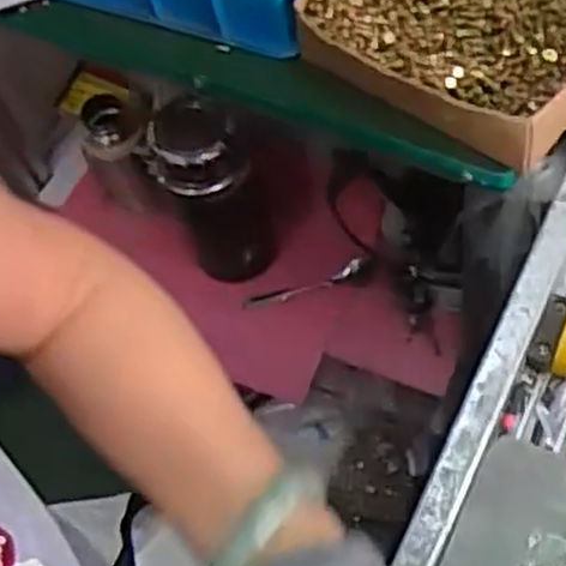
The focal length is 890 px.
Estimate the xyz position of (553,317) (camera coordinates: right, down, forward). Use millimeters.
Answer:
(184, 23, 588)

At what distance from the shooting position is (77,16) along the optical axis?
742 millimetres

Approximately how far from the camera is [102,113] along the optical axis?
0.992 metres

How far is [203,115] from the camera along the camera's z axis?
897 millimetres

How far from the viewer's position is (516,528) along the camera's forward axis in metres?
0.499

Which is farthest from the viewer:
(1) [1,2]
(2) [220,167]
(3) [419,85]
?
(2) [220,167]

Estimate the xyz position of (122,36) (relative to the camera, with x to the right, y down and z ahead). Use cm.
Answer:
(-12.5, -19.7, 73.4)

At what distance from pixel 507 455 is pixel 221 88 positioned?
0.360 metres

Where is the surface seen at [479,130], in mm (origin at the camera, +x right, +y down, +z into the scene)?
(135, -105, 598)

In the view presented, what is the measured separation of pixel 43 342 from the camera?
0.448 m

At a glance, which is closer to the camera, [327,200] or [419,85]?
[419,85]

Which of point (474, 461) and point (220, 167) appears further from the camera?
point (220, 167)

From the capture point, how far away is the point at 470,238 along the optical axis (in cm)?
67.0

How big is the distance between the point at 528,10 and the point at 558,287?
0.692 ft

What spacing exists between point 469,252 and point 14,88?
0.721 meters

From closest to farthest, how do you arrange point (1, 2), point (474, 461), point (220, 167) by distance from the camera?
1. point (474, 461)
2. point (1, 2)
3. point (220, 167)

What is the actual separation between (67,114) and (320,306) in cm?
42.5

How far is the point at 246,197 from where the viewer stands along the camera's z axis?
99.1 centimetres

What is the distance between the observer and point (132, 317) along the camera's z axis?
44.1 cm

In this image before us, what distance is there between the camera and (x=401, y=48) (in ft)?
2.079

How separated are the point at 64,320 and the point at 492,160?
12.78 inches

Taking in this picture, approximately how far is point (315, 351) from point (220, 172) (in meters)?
0.267

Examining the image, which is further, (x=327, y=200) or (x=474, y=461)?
(x=327, y=200)
